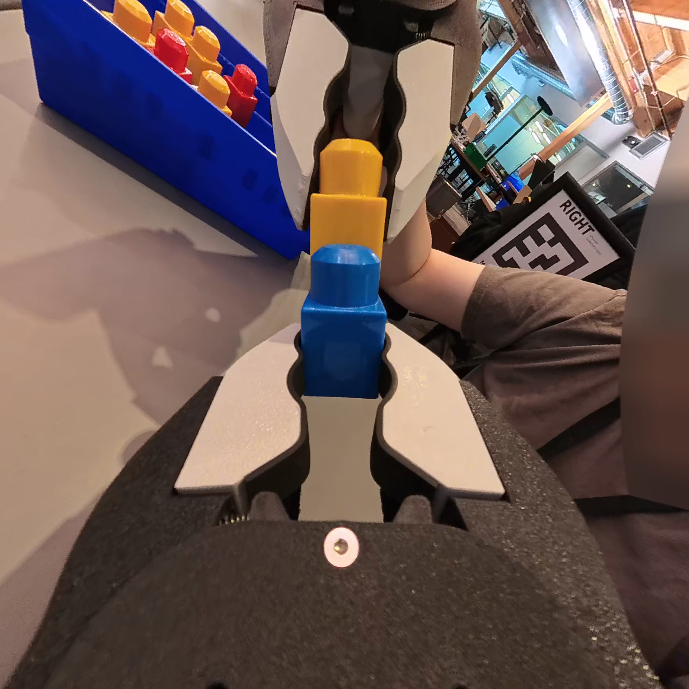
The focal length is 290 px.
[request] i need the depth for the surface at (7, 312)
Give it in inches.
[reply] 6.9 inches.
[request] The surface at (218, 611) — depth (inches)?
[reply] 1.7 inches.
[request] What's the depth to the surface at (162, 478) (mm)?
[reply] 63 millimeters.
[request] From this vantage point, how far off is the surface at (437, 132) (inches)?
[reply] 5.1 inches.
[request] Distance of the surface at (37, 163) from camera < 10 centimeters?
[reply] No.
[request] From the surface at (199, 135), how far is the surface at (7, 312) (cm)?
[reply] 20.9 centimeters.
